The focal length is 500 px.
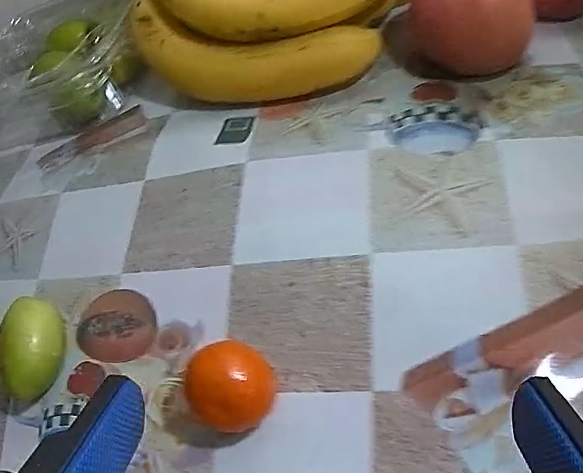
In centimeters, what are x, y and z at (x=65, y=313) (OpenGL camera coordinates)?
(-12.8, -4.3, -26.0)

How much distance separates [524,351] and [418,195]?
0.293 ft

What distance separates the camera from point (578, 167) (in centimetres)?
21.5

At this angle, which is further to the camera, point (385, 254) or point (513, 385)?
point (385, 254)

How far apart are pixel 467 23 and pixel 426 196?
0.315 ft

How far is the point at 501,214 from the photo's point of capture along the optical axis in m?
0.214

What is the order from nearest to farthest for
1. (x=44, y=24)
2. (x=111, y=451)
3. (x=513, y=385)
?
1. (x=111, y=451)
2. (x=513, y=385)
3. (x=44, y=24)

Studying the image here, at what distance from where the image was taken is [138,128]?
0.324 metres

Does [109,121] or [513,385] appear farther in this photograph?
[109,121]

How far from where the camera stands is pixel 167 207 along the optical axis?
274 mm

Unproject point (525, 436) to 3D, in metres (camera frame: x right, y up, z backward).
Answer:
(0.054, -0.046, -0.099)

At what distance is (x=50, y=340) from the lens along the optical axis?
0.226 meters

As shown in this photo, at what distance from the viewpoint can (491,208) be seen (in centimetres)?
21.8

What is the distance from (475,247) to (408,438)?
0.288 ft

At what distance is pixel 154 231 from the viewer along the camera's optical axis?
0.268 m

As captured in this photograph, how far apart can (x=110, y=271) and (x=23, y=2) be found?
0.327 meters

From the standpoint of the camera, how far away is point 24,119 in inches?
13.96
